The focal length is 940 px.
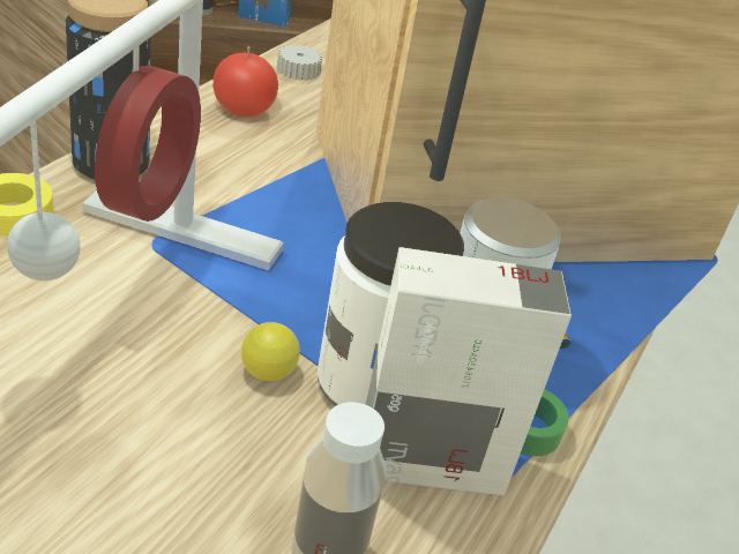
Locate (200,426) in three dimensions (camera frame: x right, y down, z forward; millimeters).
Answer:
(-108, 96, 604)

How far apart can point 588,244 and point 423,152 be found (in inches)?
7.38

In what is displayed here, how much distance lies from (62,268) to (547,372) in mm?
282

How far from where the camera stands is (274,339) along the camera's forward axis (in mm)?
622

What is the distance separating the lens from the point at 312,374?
0.656 meters

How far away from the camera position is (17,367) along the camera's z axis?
621 millimetres

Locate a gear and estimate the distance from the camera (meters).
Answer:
[299, 62], 0.994 meters

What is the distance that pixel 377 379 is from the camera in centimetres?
54.7

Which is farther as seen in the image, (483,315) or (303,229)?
(303,229)

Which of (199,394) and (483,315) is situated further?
(199,394)

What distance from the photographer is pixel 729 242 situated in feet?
8.621

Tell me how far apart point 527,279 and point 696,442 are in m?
1.615

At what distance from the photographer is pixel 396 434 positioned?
1.842 feet

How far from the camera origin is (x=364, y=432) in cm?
47.3

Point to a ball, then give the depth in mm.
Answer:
(43, 246), 529 mm

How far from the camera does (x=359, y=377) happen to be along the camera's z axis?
0.599 meters

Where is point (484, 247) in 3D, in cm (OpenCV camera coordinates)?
(7.4, -1.9, 60.3)

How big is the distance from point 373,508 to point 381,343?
9.9cm

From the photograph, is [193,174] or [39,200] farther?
[193,174]
